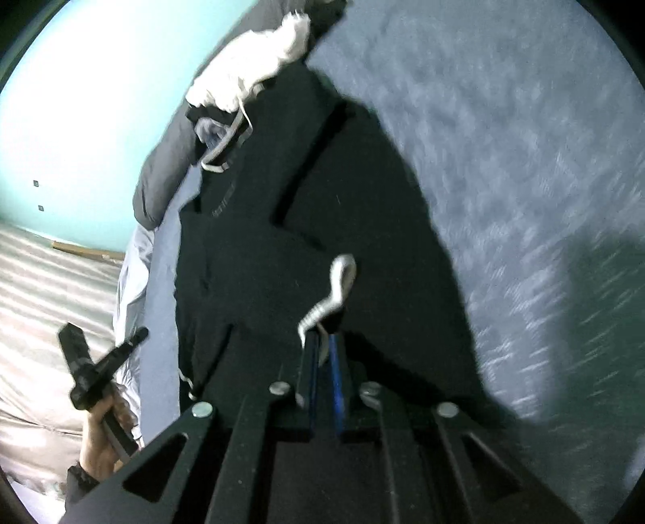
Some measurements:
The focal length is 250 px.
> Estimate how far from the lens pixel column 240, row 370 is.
220 mm
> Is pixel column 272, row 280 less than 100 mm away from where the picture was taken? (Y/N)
N
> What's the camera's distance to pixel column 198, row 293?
313 mm
